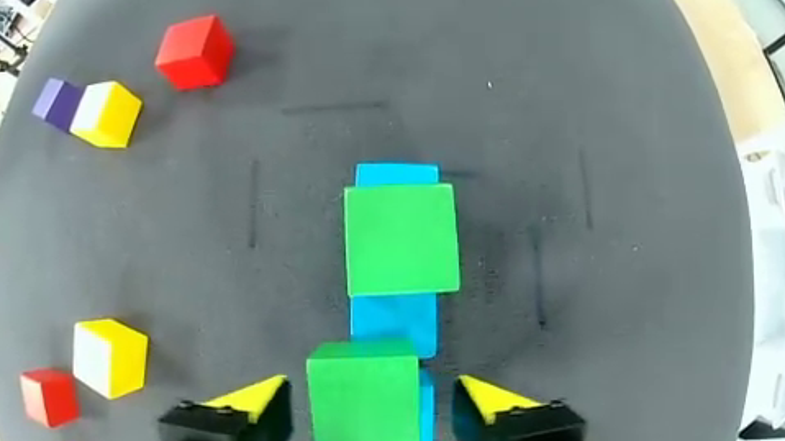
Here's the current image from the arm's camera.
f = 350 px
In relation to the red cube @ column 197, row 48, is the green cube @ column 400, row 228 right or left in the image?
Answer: Right.
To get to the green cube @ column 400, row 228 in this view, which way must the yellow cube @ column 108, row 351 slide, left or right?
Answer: Right.
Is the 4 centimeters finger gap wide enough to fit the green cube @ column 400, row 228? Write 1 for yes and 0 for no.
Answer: 1
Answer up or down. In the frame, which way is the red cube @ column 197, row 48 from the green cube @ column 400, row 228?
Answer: Up.
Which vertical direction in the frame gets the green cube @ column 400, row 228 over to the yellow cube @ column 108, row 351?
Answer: Down.
